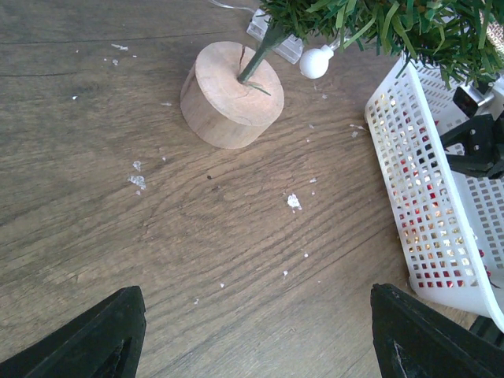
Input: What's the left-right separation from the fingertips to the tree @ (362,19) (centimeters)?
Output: Right 6.5 centimeters.
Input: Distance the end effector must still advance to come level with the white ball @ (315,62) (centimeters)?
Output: 10.4 centimeters.
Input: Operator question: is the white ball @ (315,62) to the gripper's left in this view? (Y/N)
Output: N.
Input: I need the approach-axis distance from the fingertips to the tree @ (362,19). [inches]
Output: 5.6 inches.
